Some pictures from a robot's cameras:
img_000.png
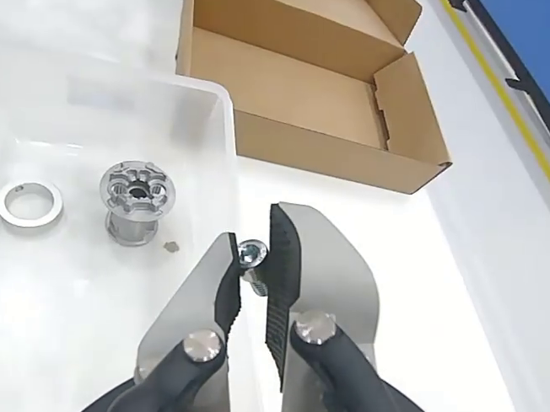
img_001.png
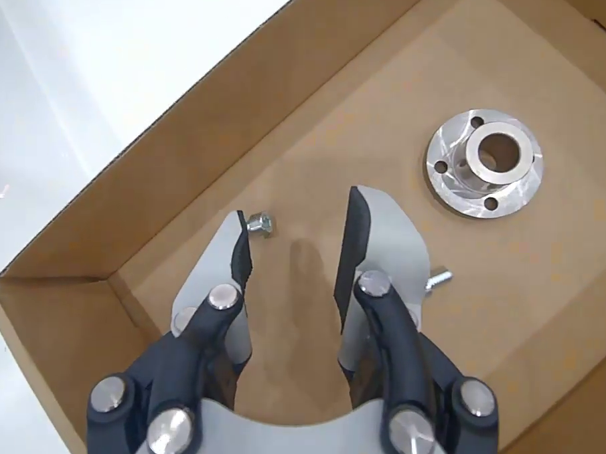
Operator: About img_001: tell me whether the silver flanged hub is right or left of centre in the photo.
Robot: right
